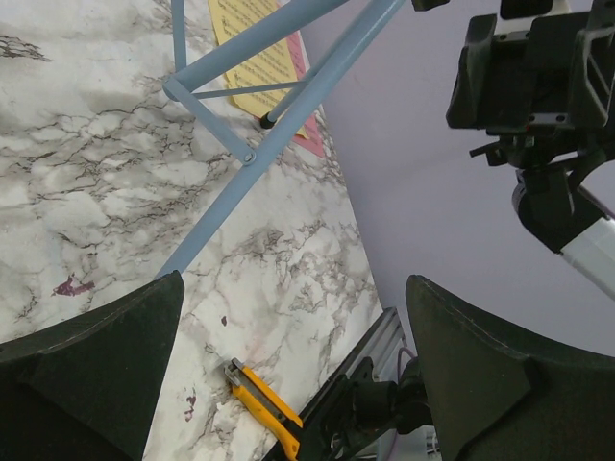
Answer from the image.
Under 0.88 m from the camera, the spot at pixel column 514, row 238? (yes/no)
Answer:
yes
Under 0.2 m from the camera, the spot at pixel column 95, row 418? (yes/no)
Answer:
yes
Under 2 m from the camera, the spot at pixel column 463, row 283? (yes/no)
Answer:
yes
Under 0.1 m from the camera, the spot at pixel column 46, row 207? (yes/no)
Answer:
no
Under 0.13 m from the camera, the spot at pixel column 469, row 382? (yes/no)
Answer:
yes
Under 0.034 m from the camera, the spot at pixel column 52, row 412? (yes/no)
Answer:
no
